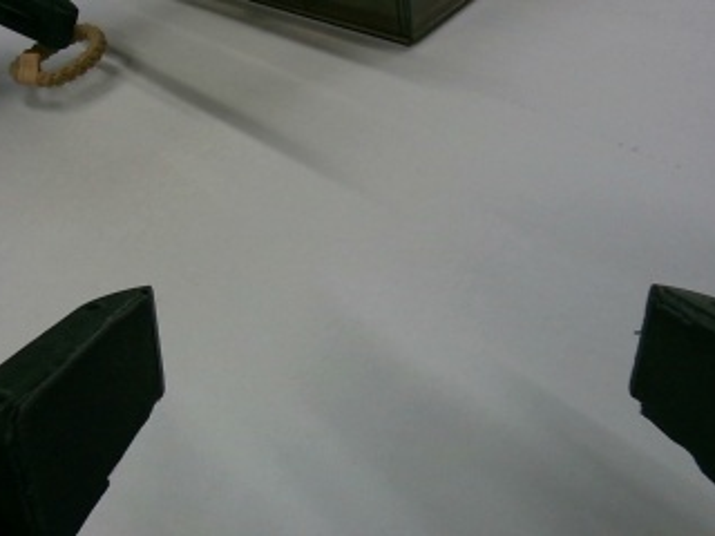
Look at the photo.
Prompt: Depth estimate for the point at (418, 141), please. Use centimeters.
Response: Estimated at 19.7 centimeters.

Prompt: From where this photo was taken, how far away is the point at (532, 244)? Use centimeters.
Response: The point at (532, 244) sits about 15.6 centimeters away.

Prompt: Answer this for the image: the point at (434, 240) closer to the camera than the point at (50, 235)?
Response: yep

